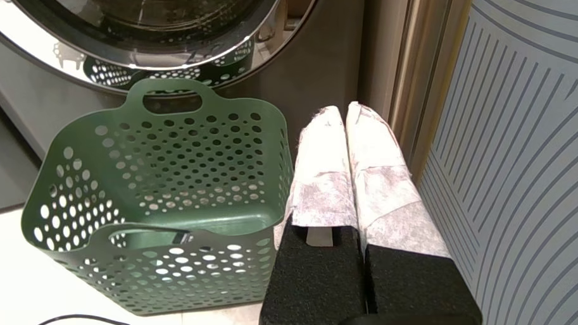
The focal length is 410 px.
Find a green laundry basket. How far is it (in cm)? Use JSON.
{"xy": [152, 214], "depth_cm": 86.7}
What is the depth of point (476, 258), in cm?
40.1
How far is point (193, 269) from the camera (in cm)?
59.5
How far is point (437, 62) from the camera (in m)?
0.392
